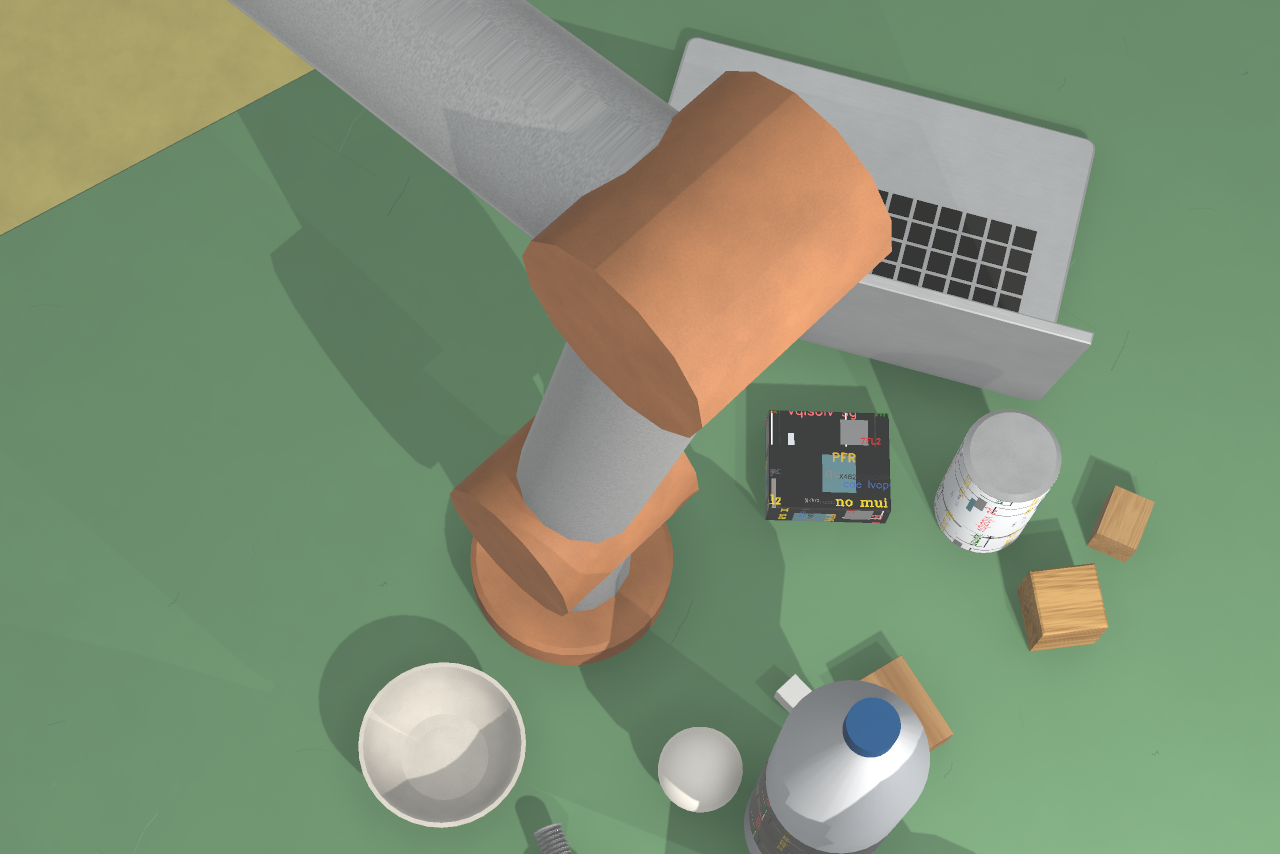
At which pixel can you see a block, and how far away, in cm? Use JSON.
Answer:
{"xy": [1120, 524], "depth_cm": 153.6}

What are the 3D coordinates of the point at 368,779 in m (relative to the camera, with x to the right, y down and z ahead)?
(-0.178, 0.231, 1.437)

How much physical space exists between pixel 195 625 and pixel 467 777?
21.8 cm

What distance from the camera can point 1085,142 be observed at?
166.2 centimetres

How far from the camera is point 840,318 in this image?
4.959 feet

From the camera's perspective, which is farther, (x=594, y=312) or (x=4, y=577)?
(x=4, y=577)

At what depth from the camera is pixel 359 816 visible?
1474mm

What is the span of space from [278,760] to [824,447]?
1.429 ft

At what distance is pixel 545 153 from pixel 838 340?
2.251 feet

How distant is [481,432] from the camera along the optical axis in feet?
5.162

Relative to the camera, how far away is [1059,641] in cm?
151.5

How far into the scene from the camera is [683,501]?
1379 mm

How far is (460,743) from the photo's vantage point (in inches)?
58.66

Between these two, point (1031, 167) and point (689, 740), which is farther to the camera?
point (1031, 167)

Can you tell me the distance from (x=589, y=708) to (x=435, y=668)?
114 millimetres

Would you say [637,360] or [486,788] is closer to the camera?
[637,360]

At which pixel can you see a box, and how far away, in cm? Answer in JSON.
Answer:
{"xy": [827, 466], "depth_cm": 154.4}

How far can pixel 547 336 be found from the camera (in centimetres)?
160.1

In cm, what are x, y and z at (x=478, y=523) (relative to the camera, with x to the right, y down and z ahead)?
(-10.1, 6.0, 137.2)
